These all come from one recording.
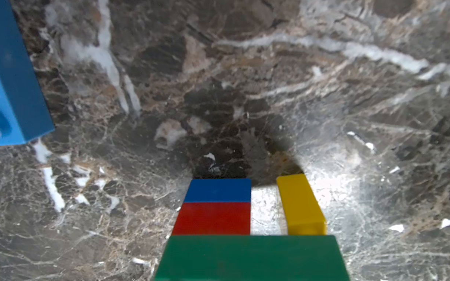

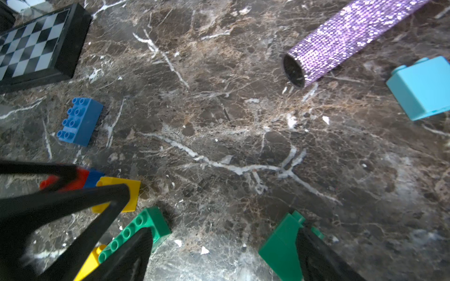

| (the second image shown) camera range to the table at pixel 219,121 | 7 in |
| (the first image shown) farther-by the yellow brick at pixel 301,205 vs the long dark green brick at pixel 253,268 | 1 in |
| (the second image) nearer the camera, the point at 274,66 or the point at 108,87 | The point at 274,66 |
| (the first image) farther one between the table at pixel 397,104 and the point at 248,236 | The table at pixel 397,104 |
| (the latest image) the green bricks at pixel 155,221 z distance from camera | 6 in |
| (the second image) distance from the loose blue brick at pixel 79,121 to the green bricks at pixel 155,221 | 7 in |
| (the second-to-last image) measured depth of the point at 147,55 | 5 in |
